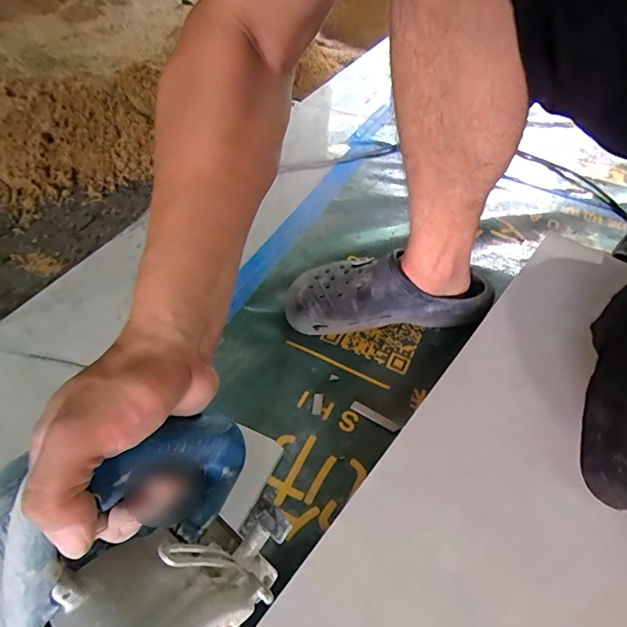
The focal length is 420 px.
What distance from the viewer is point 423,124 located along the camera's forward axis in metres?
0.34

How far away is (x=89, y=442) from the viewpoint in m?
0.19

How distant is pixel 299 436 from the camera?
17.39 inches

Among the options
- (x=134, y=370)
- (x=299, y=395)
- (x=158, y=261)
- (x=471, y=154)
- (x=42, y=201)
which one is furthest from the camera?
(x=42, y=201)

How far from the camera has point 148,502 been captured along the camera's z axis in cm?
22.9

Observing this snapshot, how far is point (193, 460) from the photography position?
260mm

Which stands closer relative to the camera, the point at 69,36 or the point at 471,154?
the point at 471,154

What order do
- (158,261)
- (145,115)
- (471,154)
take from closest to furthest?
1. (158,261)
2. (471,154)
3. (145,115)

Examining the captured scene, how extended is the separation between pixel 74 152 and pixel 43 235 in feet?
0.69

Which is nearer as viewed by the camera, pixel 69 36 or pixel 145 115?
pixel 145 115

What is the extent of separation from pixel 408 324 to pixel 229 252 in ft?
1.08

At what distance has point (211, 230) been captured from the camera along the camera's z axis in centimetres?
25.6

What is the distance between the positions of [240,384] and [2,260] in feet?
1.72

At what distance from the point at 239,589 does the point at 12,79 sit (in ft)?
3.33

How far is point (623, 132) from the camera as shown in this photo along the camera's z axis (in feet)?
1.17

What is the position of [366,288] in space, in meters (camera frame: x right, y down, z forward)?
(0.063, -0.030, 0.500)

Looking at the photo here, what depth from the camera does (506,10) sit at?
24.6cm

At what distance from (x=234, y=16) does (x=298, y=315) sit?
315 mm

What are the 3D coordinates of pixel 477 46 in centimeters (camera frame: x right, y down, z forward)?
(10.6, -17.3, 26.7)

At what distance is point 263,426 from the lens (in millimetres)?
449

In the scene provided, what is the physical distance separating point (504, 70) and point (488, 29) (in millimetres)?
31

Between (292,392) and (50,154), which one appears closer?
(292,392)

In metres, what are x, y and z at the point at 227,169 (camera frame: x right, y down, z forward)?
(-0.054, -0.090, 0.260)
